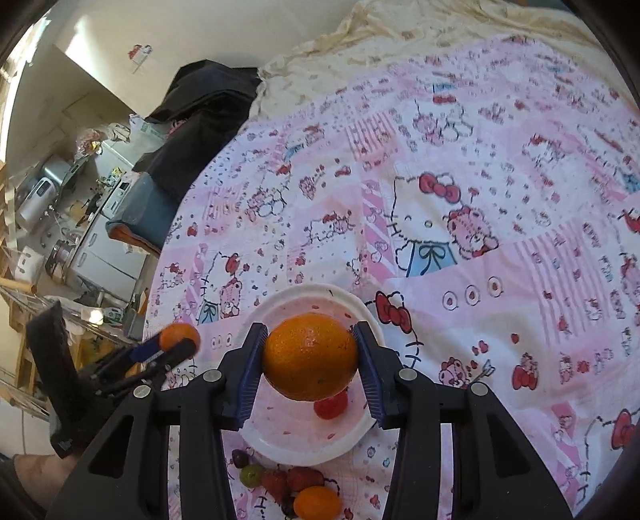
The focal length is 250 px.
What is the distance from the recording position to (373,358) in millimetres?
83

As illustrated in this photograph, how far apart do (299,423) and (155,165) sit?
0.70 m

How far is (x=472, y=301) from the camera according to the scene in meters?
0.18

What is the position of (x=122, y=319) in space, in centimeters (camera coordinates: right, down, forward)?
(-178.5, 51.4, 181.2)

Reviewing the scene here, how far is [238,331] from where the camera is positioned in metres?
0.31

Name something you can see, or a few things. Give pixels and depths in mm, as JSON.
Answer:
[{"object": "orange", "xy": [310, 356], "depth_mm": 89}]

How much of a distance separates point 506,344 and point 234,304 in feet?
1.08

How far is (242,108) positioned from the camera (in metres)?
0.90

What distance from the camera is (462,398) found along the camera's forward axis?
0.06m

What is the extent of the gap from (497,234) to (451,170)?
0.10m

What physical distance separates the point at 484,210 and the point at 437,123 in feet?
0.59

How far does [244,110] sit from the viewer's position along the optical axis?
2.966ft

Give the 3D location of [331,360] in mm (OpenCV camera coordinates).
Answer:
(8, 37, 90)

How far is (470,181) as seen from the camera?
0.735 feet

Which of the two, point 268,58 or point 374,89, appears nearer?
point 374,89

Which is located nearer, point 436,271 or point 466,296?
point 466,296

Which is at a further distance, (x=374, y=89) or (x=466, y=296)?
(x=374, y=89)

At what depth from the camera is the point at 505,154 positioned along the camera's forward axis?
20.6cm
